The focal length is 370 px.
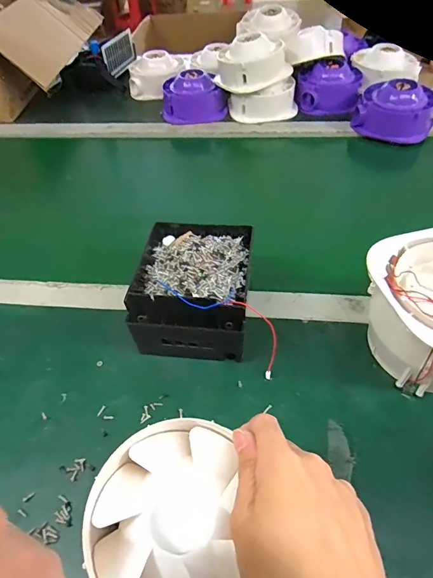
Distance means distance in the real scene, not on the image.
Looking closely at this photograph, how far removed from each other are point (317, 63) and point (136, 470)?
81.6 cm

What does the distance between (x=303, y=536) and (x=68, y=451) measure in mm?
245

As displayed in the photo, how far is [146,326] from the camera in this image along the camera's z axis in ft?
1.224

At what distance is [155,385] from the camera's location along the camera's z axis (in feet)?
1.258

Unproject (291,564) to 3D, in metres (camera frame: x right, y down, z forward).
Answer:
(0.034, 0.125, 0.170)

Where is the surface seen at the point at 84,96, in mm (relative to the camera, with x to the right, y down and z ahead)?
(-322, -468, 909)

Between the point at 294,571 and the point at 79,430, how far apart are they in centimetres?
25.1

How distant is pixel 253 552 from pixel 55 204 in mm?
1117

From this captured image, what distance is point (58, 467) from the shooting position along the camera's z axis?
0.336 meters

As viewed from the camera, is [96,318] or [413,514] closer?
[413,514]

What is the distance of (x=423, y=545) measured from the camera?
29.4 cm

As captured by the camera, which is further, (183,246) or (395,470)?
(183,246)

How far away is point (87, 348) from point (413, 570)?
35.4 cm

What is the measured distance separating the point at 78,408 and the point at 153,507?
6.41 inches

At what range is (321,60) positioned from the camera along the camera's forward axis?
0.760 meters

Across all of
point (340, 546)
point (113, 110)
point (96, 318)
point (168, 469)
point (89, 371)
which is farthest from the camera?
point (113, 110)

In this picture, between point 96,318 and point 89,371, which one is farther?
point 96,318

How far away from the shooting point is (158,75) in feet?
2.780

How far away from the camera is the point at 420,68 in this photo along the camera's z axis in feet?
2.605

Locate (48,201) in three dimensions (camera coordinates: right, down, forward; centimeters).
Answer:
(-51.2, -26.8, 114.0)

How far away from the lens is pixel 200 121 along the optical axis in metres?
0.794

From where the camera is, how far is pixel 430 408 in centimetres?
35.8

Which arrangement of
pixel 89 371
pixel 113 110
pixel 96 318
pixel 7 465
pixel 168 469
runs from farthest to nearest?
pixel 113 110
pixel 96 318
pixel 89 371
pixel 7 465
pixel 168 469
